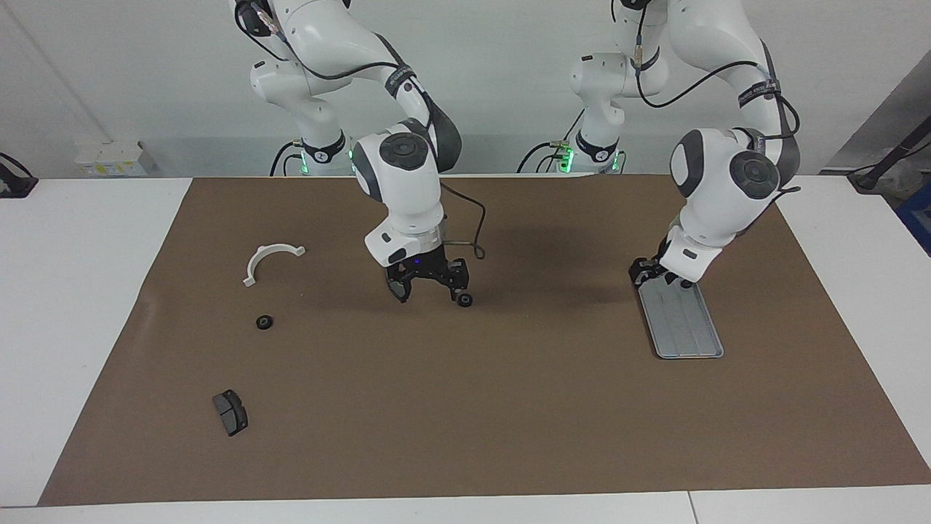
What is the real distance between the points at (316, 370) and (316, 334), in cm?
8.3
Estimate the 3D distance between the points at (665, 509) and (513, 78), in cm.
146.8
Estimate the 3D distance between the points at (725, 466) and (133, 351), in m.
1.181
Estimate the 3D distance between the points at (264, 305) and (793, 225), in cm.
132.9
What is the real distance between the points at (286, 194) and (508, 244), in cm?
60.9
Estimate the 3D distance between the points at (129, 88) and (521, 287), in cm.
166.6
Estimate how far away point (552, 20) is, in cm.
153.5
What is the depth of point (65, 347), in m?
0.921
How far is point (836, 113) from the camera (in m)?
1.907
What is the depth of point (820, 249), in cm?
112.0
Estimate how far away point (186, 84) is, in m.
1.665
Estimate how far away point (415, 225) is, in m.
0.678
